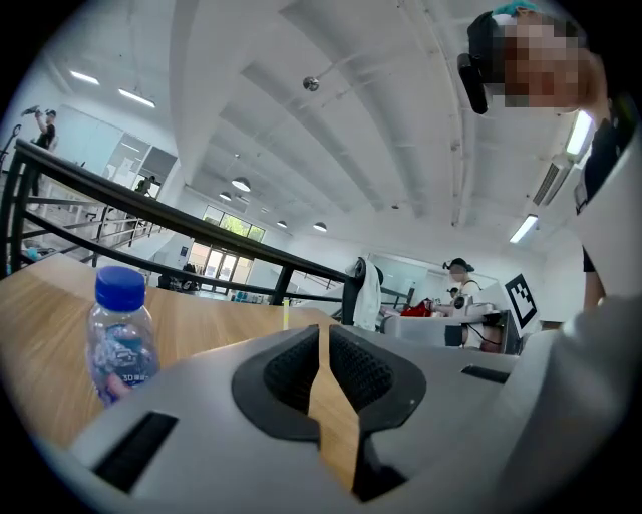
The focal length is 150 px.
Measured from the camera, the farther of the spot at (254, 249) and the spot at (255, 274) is the spot at (255, 274).
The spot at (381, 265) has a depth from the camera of 5.51 m.
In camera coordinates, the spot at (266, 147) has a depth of 3.60 m.
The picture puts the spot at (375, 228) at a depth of 5.43 m.
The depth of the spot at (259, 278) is 6.15 m.
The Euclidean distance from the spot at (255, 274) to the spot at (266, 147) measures 4.85 m.
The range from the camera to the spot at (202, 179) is 4.76 m.
